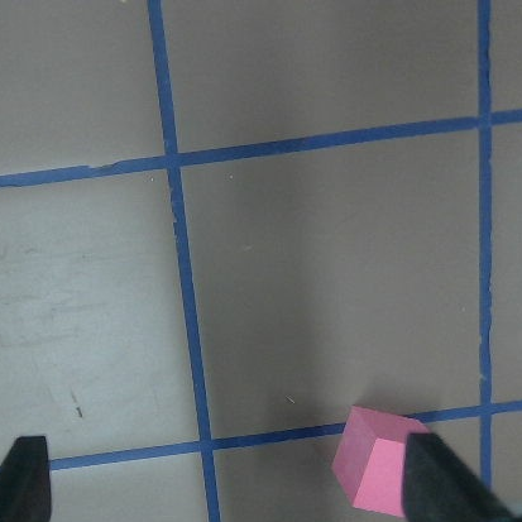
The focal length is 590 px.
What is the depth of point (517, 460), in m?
0.513
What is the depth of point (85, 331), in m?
0.477
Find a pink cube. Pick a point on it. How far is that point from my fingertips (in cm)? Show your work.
Where the fingertips would meet: pixel (225, 444), depth ~ 15.9 cm
Pink cube: pixel (368, 461), depth ~ 44.4 cm
Ahead = object depth - fingertip depth = 44.4 - 15.9 = 28.5 cm
Right of the fingertips ~ 12.7 cm
Down from the fingertips ~ 8.2 cm
Distance = sqrt(ahead**2 + right**2 + down**2) = sqrt(28.5**2 + 12.7**2 + 8.2**2) = 32.3 cm
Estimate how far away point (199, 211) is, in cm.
45.8
